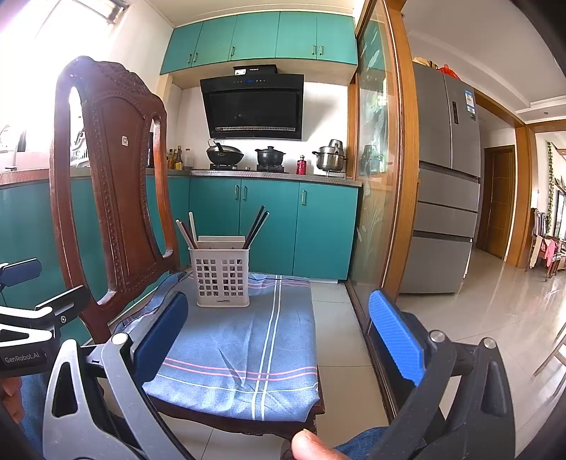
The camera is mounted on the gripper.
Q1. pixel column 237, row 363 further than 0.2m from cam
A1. Yep.

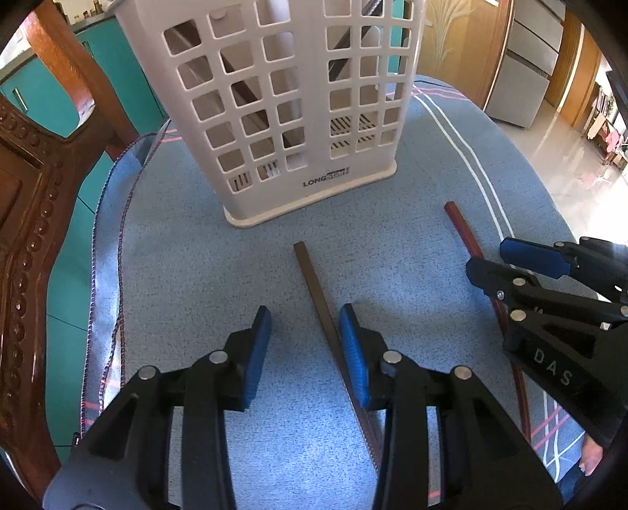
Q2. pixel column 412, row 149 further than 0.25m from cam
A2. Nope.

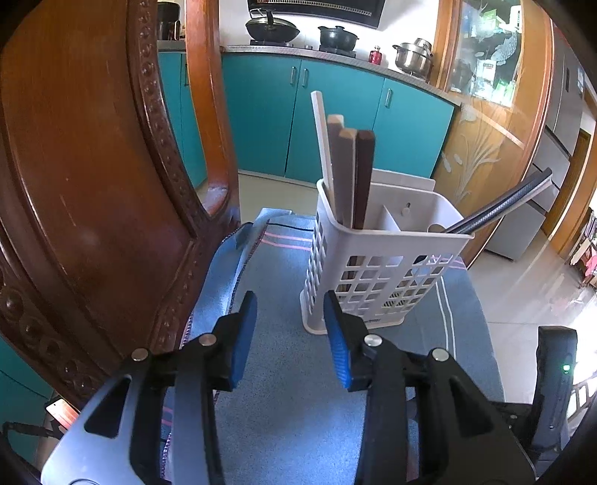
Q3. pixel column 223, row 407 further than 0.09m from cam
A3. Yep.

